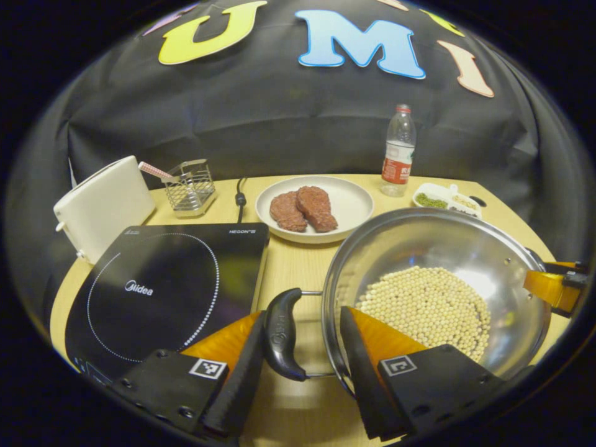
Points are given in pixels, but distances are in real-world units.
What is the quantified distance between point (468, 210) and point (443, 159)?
0.251 metres

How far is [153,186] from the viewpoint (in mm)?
549

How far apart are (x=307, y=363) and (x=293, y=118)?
55.0 centimetres

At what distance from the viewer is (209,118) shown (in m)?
0.426

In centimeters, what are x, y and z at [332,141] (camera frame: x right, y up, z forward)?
(9.1, 24.8, 48.1)

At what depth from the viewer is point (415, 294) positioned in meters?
0.188

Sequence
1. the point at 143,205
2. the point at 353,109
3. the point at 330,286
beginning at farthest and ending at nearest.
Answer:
the point at 353,109
the point at 143,205
the point at 330,286

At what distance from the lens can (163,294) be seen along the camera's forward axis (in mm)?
158

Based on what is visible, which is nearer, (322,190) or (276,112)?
(322,190)

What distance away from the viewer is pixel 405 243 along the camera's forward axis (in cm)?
21.9

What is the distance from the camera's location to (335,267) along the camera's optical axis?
16.0cm

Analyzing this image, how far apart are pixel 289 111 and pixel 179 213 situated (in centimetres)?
38.7

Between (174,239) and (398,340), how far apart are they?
0.272 m

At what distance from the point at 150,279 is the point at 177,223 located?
0.238 meters

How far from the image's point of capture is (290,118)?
44.5 centimetres

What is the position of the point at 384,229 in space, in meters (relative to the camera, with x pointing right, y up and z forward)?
(0.095, -0.007, 0.203)

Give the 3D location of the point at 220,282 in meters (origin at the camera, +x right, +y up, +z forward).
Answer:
(-0.077, -0.065, 0.177)

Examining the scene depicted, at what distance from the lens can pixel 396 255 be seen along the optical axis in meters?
0.219

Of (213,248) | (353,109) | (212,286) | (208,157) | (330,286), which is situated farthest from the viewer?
(208,157)

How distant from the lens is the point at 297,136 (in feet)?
1.557

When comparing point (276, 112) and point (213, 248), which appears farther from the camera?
point (276, 112)

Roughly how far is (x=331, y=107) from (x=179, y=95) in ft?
1.391

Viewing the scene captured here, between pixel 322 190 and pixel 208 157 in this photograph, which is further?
pixel 208 157
